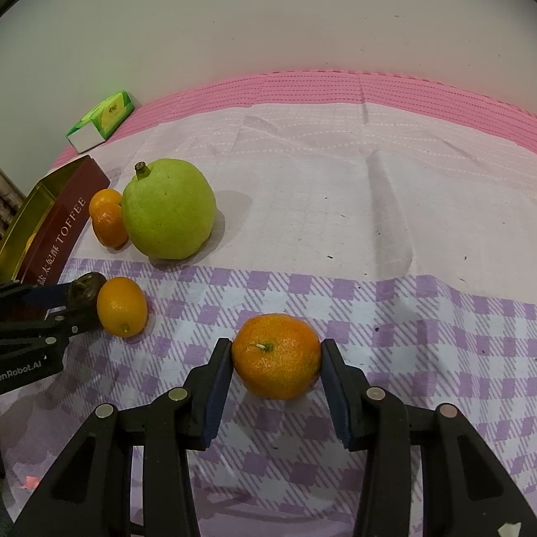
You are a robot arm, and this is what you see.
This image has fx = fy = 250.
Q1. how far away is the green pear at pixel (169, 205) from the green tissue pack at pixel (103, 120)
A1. 41.5 cm

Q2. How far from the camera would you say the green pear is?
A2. 13.2 cm

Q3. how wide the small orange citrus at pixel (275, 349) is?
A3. 3.8 cm

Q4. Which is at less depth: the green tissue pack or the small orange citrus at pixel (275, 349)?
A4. the small orange citrus

